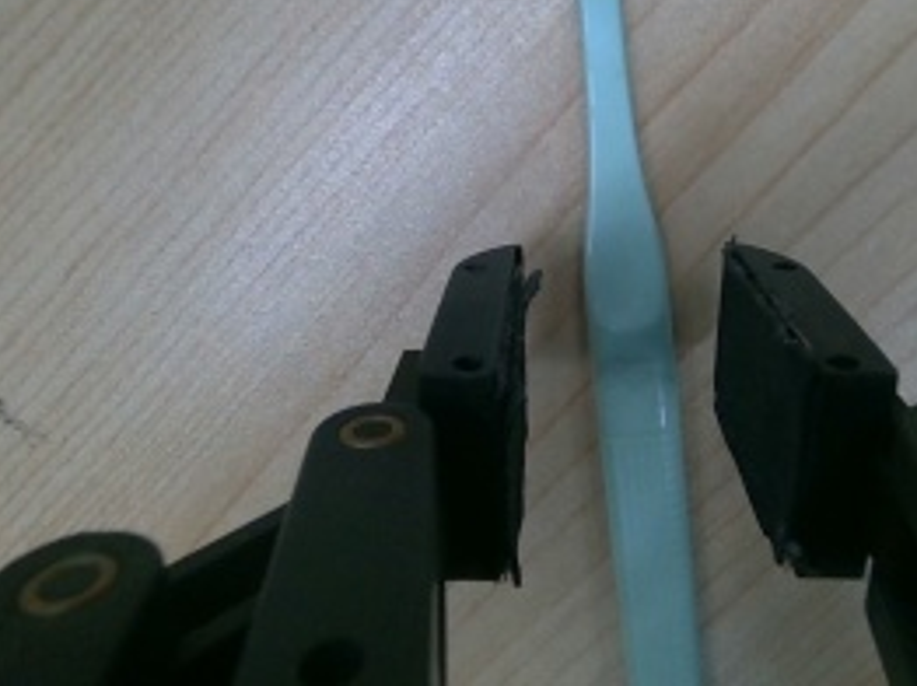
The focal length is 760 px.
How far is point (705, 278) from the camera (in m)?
0.116
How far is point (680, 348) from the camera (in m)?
0.118
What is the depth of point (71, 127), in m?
0.117
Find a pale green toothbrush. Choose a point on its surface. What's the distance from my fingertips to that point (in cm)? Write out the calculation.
Where the fingertips would meet: at (615, 309), depth ≈ 11.2 cm
Pale green toothbrush: at (628, 281), depth ≈ 11.3 cm
Ahead = object depth − fingertip depth = 11.3 − 11.2 = 0.1 cm
Right of the fingertips ≈ 0.2 cm
Down from the fingertips ≈ -0.4 cm
Distance = √(ahead² + right² + down²) = √(0.1² + 0.2² + (-0.4)²) = 0.5 cm
